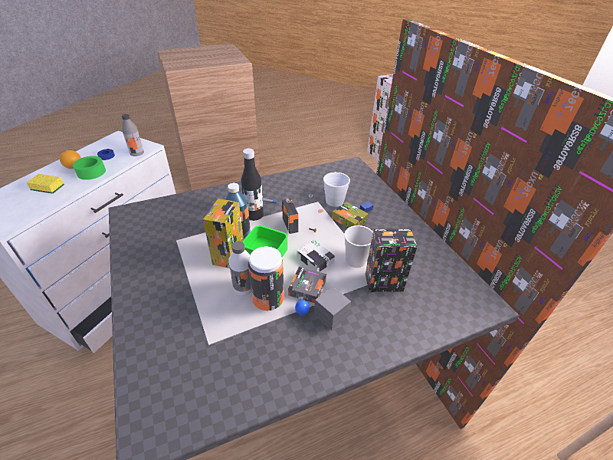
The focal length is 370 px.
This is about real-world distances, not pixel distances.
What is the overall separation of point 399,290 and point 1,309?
2.012m

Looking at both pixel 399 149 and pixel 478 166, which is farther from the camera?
pixel 399 149

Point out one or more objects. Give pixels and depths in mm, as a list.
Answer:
- cube (332,308): 851 mm
- cup (336,192): 1190 mm
- box (390,260): 887 mm
- ball (302,307): 884 mm

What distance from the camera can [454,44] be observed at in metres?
1.042

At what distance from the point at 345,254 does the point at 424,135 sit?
0.520 meters

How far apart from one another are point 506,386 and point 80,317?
190.4 centimetres

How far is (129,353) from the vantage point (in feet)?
2.696

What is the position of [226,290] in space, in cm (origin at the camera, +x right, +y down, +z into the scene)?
(-20.8, 15.6, 95.9)

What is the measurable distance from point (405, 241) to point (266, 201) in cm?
54.2

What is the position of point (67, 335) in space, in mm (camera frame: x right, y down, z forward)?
(-1047, 462, 1618)

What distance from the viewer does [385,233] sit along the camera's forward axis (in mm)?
891

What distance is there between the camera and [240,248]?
86.0cm

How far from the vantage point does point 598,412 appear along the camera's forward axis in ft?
5.057

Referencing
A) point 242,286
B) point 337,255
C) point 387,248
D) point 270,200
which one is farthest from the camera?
point 270,200

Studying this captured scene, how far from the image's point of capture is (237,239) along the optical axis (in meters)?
1.015

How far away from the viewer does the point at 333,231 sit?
114.3 centimetres

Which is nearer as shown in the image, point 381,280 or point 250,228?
point 381,280

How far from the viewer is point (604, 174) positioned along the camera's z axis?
2.501ft
